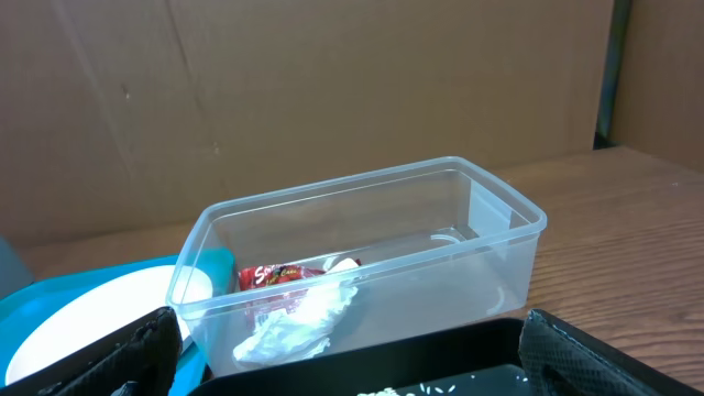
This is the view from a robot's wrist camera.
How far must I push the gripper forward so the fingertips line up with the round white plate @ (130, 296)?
10.2 inches along the approach axis.

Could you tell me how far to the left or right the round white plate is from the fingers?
Around 10.3 inches to the left.

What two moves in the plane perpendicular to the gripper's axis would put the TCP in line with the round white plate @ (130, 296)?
You'd move 10.3 inches to the left and 8.3 inches down.

